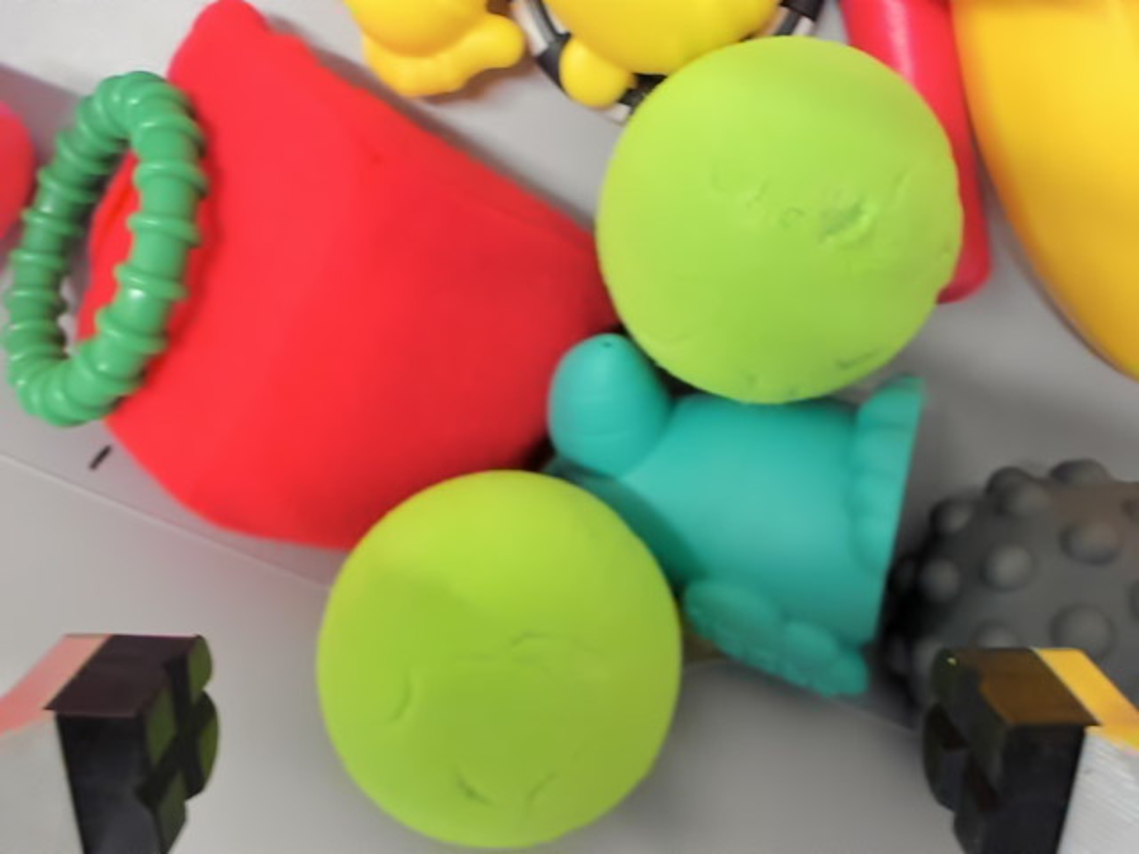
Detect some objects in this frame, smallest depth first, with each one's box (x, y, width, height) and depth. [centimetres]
lime green ball: [317, 471, 365, 378]; 13.1 cm
lime green ball: [598, 37, 365, 367]; 13.3 cm
red plush toy: [82, 0, 532, 548]; 14.5 cm
large yellow object: [954, 0, 185, 377]; 14.9 cm
green ring: [2, 73, 204, 354]; 15.2 cm
teal rubber toy: [550, 334, 374, 362]; 15.5 cm
gray bumpy ball: [883, 461, 256, 245]; 15.5 cm
yellow rubber toy: [345, 0, 180, 98]; 16.2 cm
red plastic stick: [842, 0, 148, 302]; 16.3 cm

